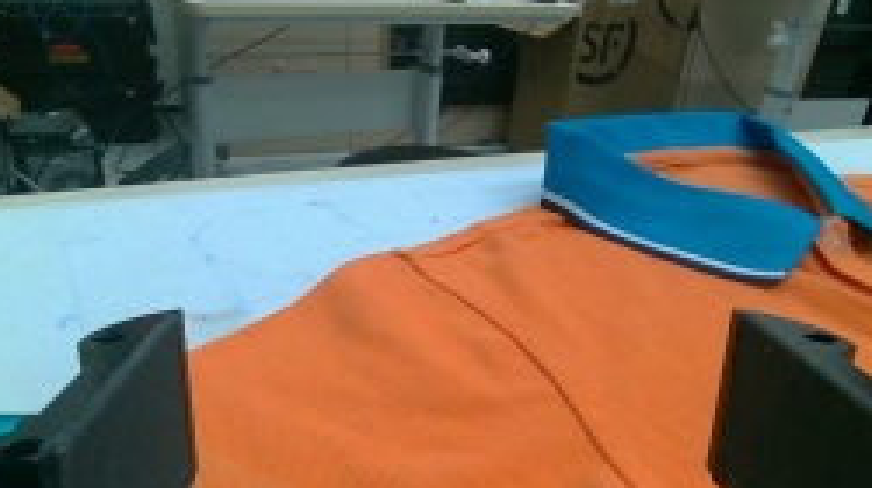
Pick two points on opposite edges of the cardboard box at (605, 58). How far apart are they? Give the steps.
Real size ≈ 56.2 cm
Endpoints: (521, 45), (683, 71)
Size in the image = √((683 − 521)² + (71 − 45)²) = 164 px
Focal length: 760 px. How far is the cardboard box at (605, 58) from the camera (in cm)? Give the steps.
Distance = focal length × real size ÷ size in the image = 760 × 56.2 ÷ 164 = 260.4 cm
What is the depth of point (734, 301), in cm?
29.9
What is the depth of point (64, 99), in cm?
240.7
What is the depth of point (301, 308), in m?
0.27
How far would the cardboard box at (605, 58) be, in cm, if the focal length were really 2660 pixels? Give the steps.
Distance = focal length × real size ÷ size in the image = 2660 × 56.2 ÷ 164 = 911.5 cm
